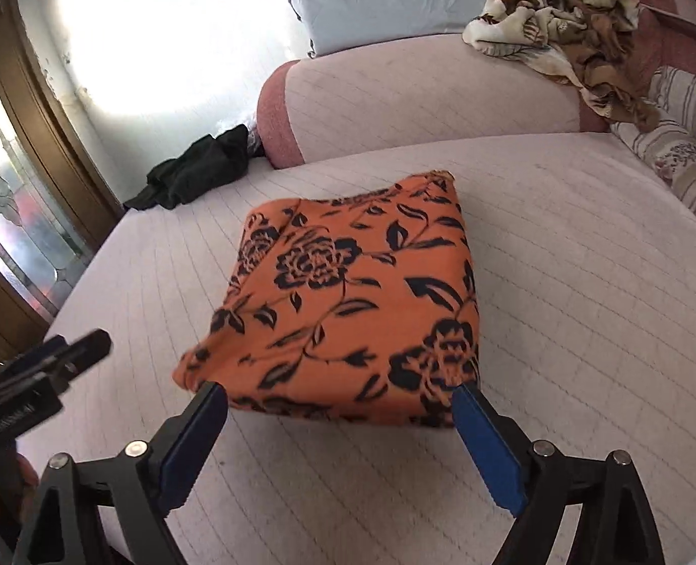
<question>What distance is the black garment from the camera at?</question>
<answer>about 63.3 cm</answer>
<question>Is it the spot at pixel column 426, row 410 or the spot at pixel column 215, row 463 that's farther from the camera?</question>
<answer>the spot at pixel column 215, row 463</answer>
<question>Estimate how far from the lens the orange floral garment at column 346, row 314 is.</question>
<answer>about 24.3 cm</answer>
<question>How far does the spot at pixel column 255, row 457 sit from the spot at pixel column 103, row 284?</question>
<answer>about 60.8 cm</answer>
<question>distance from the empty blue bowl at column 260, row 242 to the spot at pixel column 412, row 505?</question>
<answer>not visible</answer>
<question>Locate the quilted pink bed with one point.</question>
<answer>column 583, row 294</answer>
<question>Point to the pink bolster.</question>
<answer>column 407, row 103</answer>
